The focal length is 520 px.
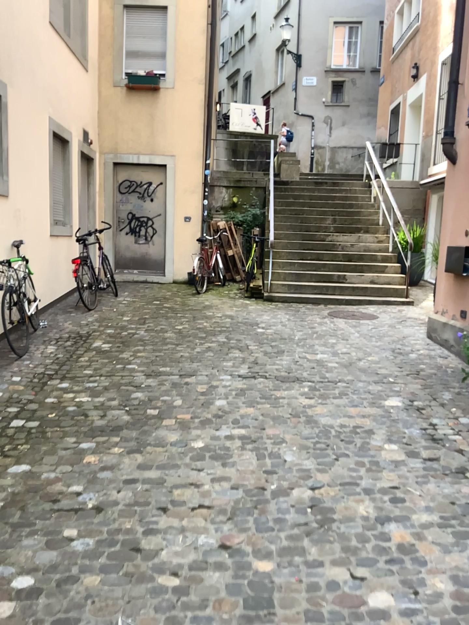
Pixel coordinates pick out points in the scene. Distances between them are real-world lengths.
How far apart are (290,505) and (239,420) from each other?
110 centimetres

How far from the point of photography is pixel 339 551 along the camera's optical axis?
233cm

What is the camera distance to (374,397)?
4164 mm

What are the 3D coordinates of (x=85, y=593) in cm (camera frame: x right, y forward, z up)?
(-59, 207, -115)

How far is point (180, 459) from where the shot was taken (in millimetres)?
3143

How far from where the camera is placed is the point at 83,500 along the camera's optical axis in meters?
2.70

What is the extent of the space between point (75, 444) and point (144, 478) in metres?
0.65

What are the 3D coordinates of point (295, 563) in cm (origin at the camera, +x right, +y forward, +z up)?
(27, 225, -113)

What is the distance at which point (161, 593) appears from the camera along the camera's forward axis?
208 centimetres

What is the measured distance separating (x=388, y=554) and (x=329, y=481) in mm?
627

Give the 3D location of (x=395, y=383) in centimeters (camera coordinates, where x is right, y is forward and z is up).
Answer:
(142, 450, -68)

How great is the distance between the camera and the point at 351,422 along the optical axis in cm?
369

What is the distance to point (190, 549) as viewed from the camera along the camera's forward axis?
2.34 metres

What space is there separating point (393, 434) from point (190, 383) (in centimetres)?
175

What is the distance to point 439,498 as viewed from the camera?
275 cm

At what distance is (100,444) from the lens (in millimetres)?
3318
